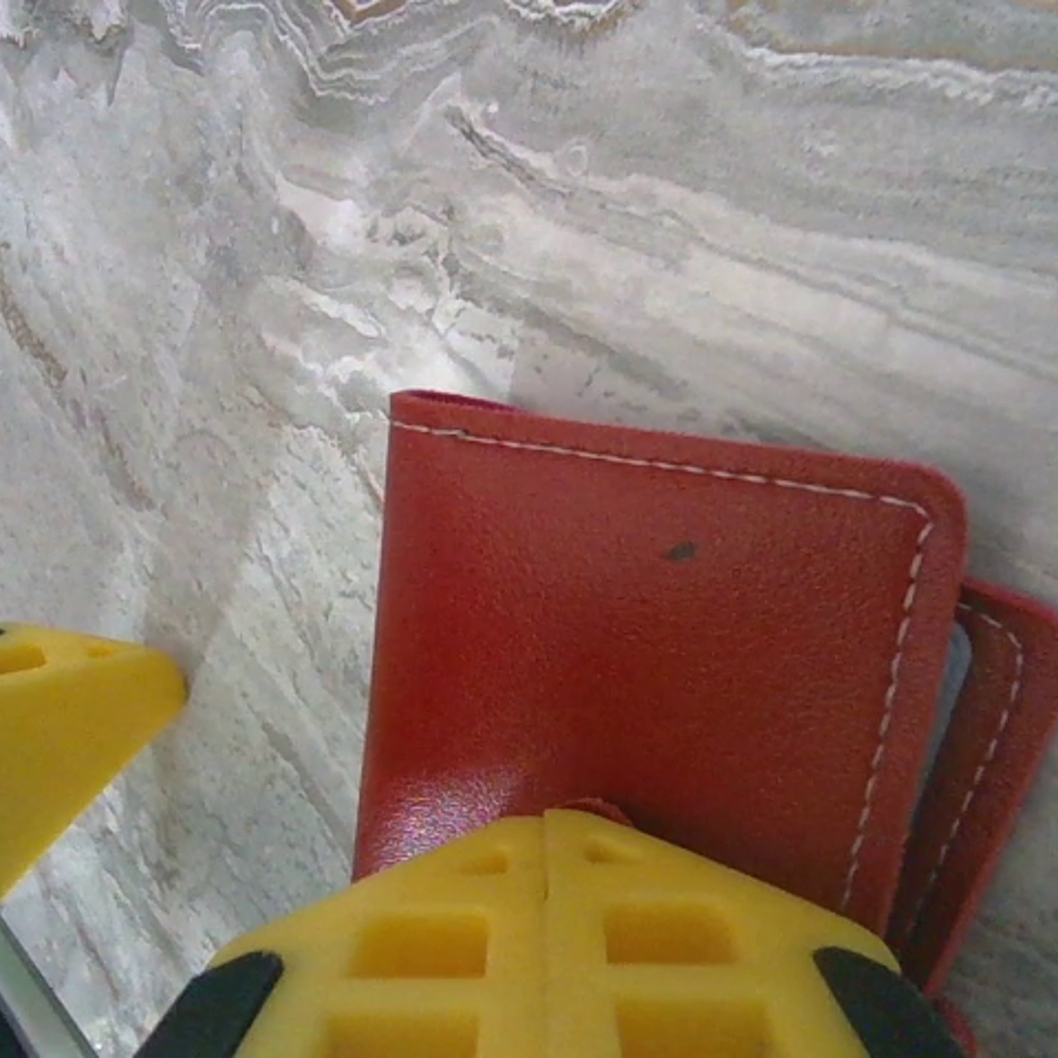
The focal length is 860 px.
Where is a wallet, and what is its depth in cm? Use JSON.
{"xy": [675, 629], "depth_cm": 8.5}
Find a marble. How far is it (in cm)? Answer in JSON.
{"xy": [150, 241], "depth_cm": 18.0}
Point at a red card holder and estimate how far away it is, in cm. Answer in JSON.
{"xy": [1017, 684], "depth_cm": 7.7}
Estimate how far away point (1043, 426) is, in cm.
7.5
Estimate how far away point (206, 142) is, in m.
0.162
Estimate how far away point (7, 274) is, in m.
0.235
